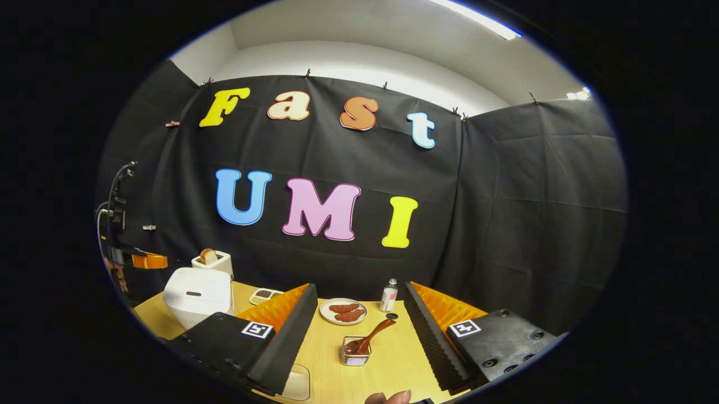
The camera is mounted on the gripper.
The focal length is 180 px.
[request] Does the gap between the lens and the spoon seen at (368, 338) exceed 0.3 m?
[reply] Yep
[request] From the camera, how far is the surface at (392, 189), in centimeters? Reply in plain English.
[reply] Seen from the camera, the surface at (392, 189) lies at a depth of 92.7 cm.
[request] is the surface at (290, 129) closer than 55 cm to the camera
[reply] Nope
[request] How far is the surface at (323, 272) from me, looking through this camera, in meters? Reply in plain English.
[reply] In camera coordinates, the surface at (323, 272) has a depth of 0.851 m.
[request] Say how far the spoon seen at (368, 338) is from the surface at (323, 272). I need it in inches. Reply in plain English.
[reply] Going straight from the spoon seen at (368, 338) to the surface at (323, 272) covers 20.3 in.
